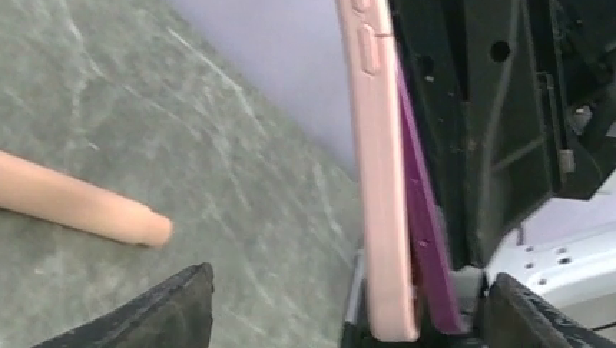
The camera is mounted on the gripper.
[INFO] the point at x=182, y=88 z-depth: 64.3 cm
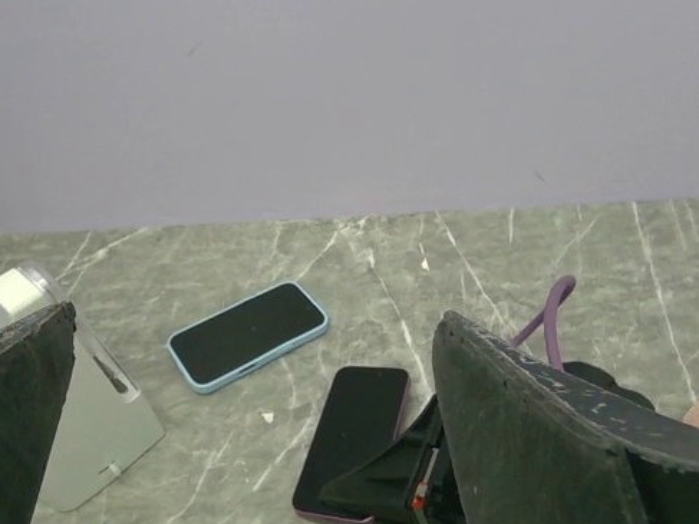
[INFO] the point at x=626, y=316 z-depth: 65.9 cm
